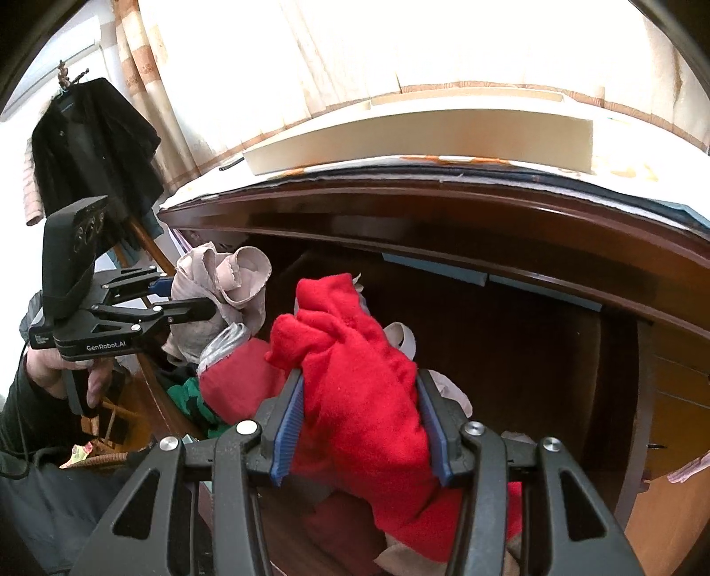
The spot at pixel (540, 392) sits 16.6cm from the camera.
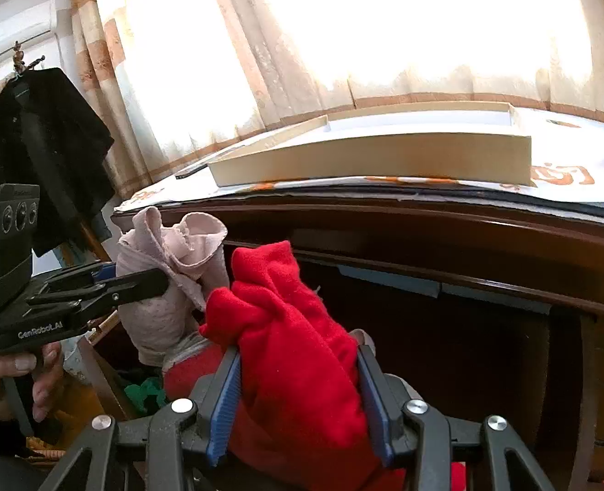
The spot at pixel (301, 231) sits 20.5cm from the camera.
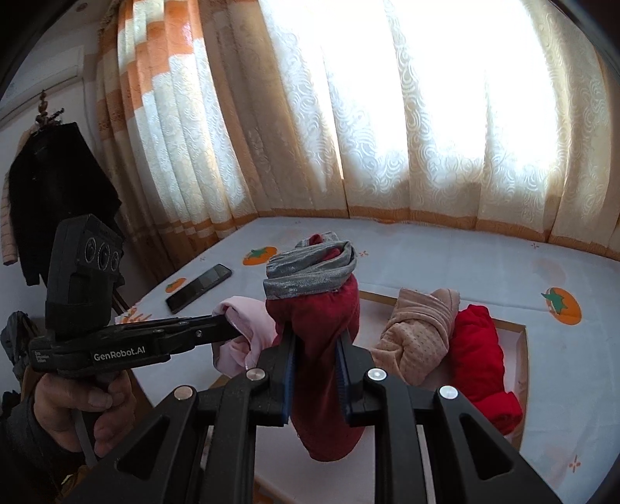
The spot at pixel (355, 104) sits 39.1cm from the camera.
